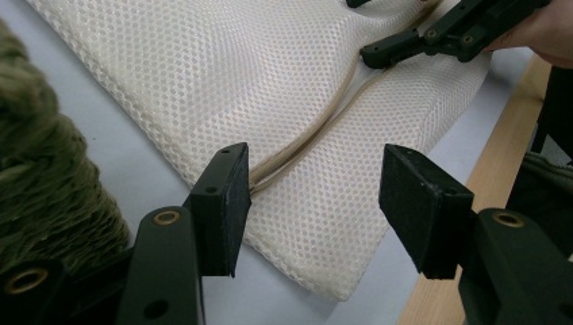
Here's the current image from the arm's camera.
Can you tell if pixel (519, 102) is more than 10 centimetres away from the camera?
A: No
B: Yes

B: Yes

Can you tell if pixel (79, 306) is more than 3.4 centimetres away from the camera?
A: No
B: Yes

B: Yes

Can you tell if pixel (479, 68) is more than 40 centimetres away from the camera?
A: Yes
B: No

B: No

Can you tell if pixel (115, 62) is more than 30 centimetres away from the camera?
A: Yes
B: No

B: No

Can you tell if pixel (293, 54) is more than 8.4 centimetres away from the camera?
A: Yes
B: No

A: Yes

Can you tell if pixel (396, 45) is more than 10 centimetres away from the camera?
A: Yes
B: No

A: Yes

